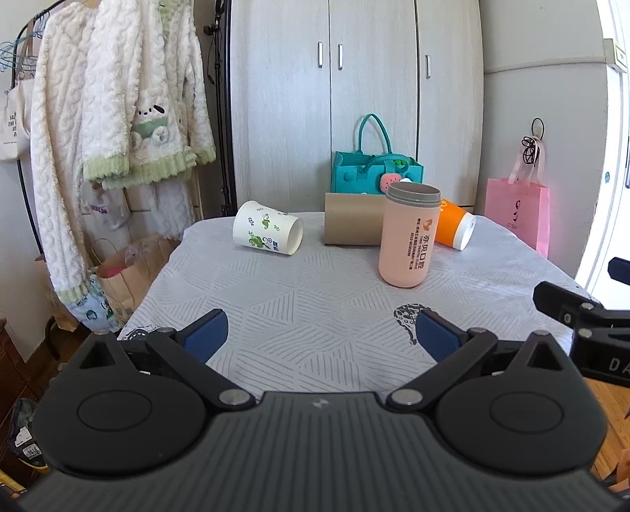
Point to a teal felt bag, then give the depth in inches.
column 373, row 173, 34.3 inches
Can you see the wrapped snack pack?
No.
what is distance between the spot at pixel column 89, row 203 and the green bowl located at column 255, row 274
Can't see any green bowl.
